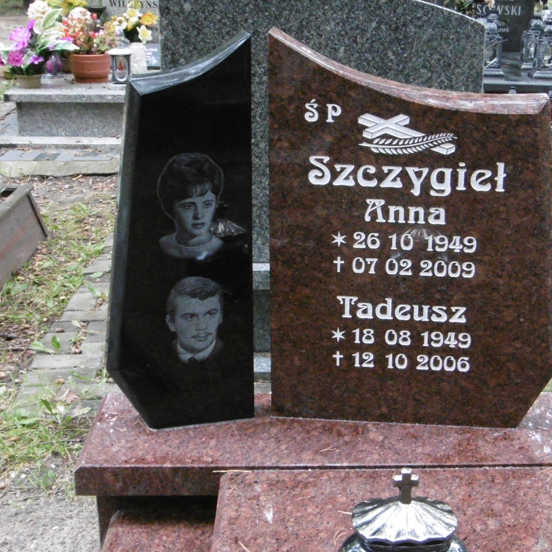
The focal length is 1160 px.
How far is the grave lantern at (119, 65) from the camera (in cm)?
695.0
